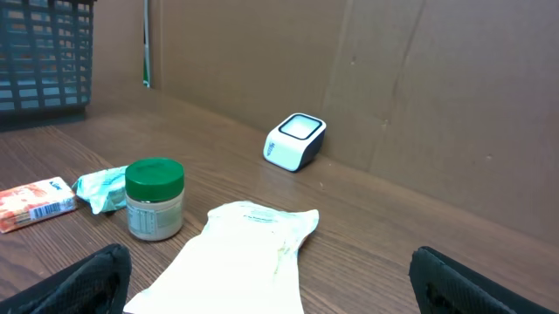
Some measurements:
Input: If a robot misplaced the white pouch onto the orange Kleenex tissue pack's location, which direction in the image fixes it, right or left?
Output: right
Input: Asked to hand over the right-hand one of the two as seen in the picture, which would you give, the orange Kleenex tissue pack or the white pouch?
Output: the white pouch
Input: Reading the photo left to right like a line of English text, do you come to the green lid before or after the photo's centre?
Output: before
